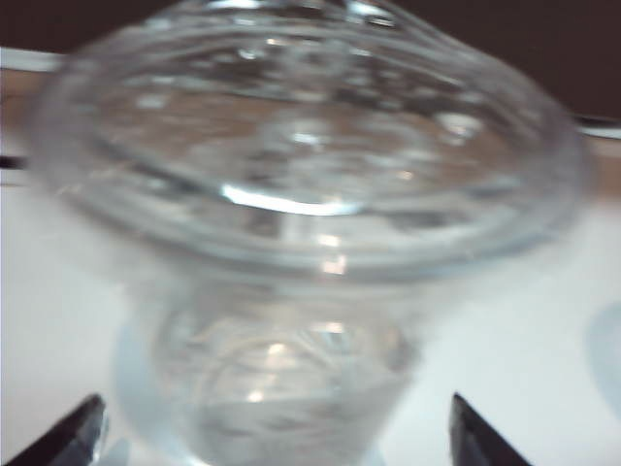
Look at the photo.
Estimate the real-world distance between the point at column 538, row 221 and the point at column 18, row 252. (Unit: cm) 29.1 cm
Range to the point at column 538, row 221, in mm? 280 mm
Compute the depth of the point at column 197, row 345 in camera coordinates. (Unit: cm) 18.2 cm
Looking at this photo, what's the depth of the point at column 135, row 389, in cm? 16.5 cm
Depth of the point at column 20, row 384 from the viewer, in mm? 162 mm
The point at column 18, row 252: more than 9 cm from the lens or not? yep
